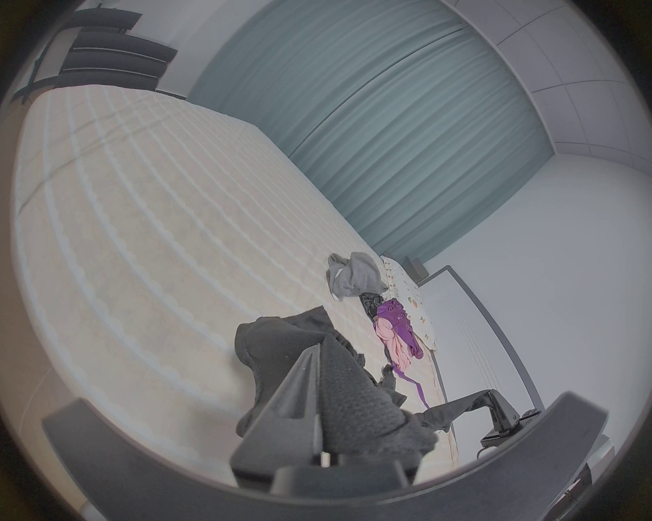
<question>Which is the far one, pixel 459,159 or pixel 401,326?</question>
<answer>Pixel 459,159</answer>
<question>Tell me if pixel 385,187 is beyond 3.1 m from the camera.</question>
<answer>No</answer>
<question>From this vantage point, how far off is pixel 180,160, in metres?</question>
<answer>Approx. 0.33 m</answer>
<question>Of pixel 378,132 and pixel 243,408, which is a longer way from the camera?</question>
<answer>Pixel 378,132</answer>
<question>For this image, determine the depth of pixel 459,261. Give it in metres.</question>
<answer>Approx. 1.35 m</answer>
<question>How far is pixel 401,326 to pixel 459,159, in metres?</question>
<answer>Approx. 1.64 m</answer>
